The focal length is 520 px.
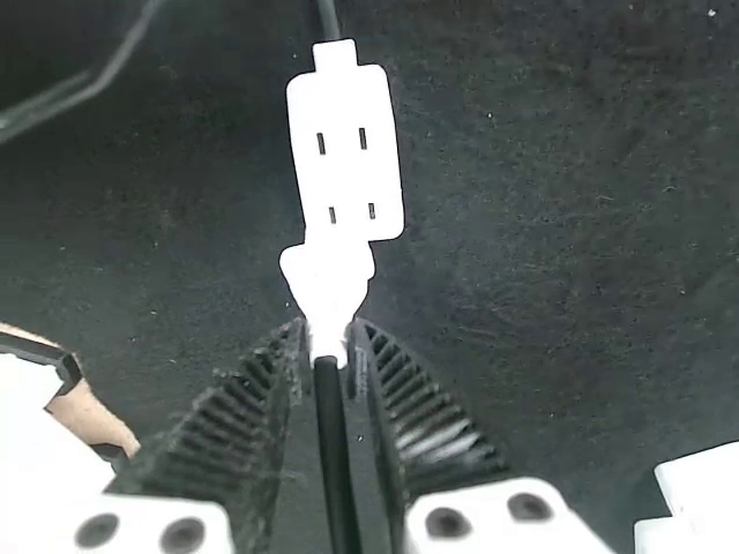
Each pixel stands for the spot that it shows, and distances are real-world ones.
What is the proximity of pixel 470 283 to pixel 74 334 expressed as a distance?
0.494 ft

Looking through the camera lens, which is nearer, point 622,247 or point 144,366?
point 622,247

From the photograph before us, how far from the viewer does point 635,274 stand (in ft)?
0.613

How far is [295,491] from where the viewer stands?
0.233 metres

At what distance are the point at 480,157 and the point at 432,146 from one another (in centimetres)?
1.6

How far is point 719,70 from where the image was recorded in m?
0.156

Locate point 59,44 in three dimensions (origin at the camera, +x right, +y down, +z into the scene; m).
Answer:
(-0.090, -0.067, 0.155)

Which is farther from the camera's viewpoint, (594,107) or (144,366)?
(144,366)

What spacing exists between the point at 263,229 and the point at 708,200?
0.149 meters

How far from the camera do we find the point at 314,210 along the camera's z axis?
0.145 m

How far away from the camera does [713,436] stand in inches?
8.72

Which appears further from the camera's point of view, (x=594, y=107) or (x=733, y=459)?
(x=733, y=459)

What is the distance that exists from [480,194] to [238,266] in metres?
0.088

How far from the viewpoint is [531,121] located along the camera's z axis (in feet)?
0.534

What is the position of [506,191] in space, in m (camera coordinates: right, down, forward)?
(0.047, -0.026, 0.173)

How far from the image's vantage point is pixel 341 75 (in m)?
0.142

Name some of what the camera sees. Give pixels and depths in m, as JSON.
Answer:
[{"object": "white socket block", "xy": [343, 139], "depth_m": 0.142}, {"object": "white two-prong plug", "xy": [329, 283], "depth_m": 0.138}]

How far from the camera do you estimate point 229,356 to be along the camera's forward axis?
205 millimetres
